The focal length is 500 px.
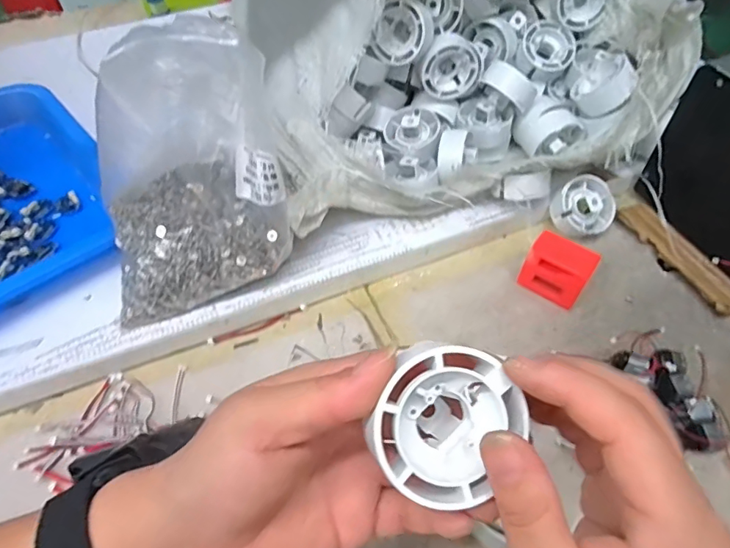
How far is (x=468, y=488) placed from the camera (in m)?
0.16

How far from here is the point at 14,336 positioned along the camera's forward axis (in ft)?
1.36

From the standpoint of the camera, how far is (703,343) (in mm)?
410

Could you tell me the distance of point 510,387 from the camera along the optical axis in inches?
6.65

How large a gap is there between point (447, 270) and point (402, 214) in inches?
2.70

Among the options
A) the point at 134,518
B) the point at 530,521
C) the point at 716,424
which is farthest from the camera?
the point at 716,424

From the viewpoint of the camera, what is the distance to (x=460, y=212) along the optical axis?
1.577 feet

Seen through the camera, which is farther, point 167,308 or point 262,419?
point 167,308

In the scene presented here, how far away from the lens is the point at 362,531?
19.2cm

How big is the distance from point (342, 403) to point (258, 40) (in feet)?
1.45

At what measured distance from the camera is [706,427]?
1.153 ft

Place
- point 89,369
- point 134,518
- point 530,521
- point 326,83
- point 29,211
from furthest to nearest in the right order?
point 29,211 > point 326,83 > point 89,369 > point 134,518 > point 530,521

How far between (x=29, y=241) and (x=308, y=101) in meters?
0.30

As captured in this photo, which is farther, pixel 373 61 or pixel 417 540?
pixel 373 61

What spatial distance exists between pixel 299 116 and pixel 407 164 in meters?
0.11

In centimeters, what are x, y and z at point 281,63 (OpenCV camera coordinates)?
(-7.8, -19.6, 47.0)

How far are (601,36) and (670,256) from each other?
23.6 cm

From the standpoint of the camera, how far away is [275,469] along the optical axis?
16.4 cm

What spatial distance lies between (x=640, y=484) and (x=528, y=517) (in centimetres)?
3.3

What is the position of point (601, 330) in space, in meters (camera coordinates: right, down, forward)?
(0.201, 0.048, 0.421)

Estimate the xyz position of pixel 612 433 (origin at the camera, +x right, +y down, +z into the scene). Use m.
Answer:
(0.071, 0.046, 0.142)

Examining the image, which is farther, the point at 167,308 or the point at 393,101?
the point at 393,101

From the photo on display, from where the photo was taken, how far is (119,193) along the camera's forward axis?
1.339 ft
